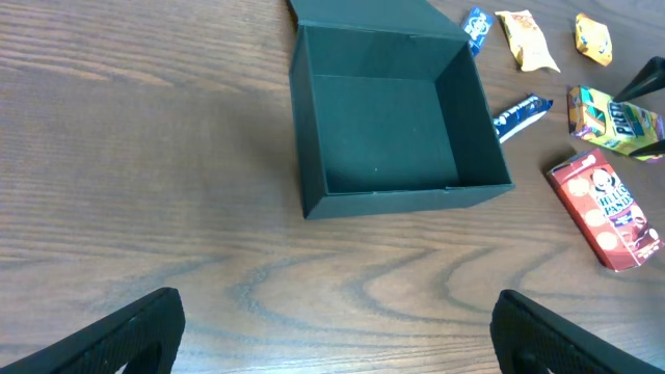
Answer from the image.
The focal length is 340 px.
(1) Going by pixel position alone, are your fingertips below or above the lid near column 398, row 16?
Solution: The fingertips appear below the lid near column 398, row 16 in the 2D image.
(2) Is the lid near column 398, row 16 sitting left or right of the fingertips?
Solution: I'm going with right.
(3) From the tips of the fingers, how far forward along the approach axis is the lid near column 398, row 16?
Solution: I'd say 37.1 centimetres.
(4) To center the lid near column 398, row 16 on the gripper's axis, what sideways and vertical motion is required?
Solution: The gripper should go 7.4 centimetres to the right and 8.0 centimetres up.
